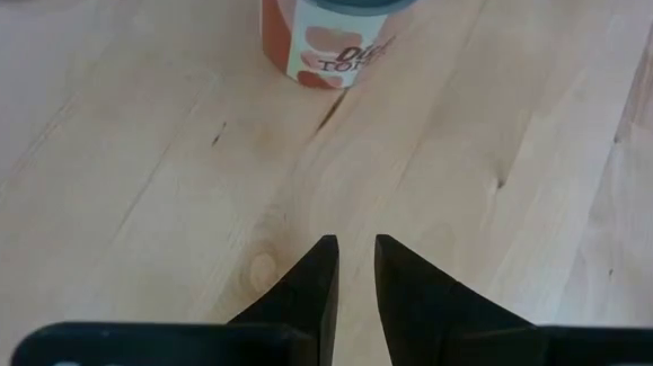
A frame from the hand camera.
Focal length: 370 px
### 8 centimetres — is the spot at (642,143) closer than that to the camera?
no

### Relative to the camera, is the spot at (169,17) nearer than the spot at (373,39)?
no

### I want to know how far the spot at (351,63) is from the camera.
14.6 centimetres

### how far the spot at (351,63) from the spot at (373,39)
1.6 centimetres

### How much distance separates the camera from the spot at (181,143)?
15.3 centimetres

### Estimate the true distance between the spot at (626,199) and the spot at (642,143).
3.5 centimetres

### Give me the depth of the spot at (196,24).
16.3 centimetres

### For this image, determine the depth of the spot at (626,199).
19.0 centimetres

